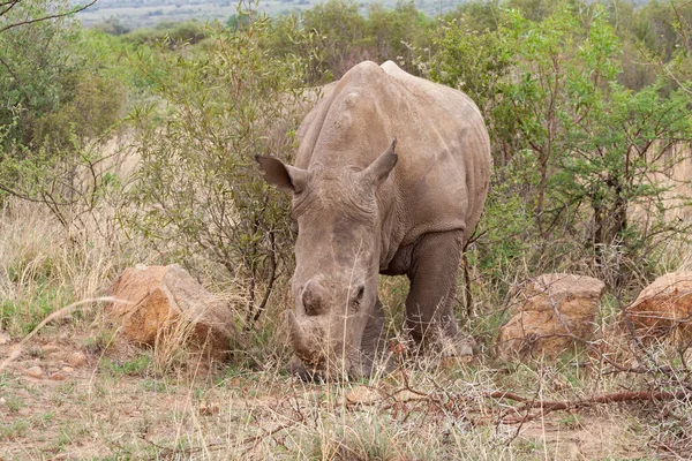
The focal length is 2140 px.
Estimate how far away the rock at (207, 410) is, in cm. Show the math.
Opposite edges: (198, 410), (219, 410)
True size ≈ 11.1 cm
Apparent size = 219 - 198 = 21 px
Depth = focal length × true size / apparent size = 2140 × 11.1 / 21 = 1131.1 cm
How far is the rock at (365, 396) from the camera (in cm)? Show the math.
Opposite edges: (346, 395), (381, 397)
True size ≈ 17.8 cm
Apparent size = √((381 - 346)² + (397 - 395)²) = 35 px
Depth = focal length × true size / apparent size = 2140 × 17.8 / 35 = 1088.3 cm
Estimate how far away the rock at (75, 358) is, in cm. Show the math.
Opposite edges: (67, 359), (87, 359)
True size ≈ 12.6 cm
Apparent size = 87 - 67 = 20 px
Depth = focal length × true size / apparent size = 2140 × 12.6 / 20 = 1348.2 cm
